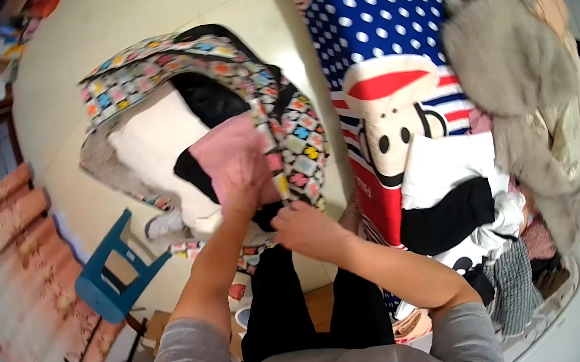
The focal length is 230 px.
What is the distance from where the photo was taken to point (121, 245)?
0.828 m

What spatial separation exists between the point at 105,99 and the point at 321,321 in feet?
3.673

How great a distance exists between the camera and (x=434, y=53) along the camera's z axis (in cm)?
37.3

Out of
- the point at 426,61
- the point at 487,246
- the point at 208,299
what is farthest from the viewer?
the point at 487,246

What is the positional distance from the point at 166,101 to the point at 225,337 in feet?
1.658

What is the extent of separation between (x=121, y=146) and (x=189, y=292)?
0.507 metres

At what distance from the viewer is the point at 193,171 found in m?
0.526

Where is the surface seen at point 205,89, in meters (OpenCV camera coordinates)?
(-0.226, -0.245, 0.537)

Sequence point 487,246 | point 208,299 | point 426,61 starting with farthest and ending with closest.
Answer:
point 487,246, point 426,61, point 208,299

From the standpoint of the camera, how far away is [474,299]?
7.61 inches

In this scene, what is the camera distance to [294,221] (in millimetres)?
340

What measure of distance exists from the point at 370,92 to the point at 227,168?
36.3cm

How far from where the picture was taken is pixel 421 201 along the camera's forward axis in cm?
46.2

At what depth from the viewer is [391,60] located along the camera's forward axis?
14.90 inches

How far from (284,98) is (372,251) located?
0.393 m

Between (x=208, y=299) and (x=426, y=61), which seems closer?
(x=208, y=299)

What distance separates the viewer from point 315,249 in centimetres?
30.9

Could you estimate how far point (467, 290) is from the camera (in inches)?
8.27

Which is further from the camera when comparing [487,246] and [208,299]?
[487,246]

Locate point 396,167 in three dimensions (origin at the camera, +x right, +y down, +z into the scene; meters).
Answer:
(0.234, -0.032, 0.459)

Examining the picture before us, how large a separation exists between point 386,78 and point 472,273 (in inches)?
26.66

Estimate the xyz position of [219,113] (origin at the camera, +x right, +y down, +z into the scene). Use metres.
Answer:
(-0.186, -0.178, 0.554)
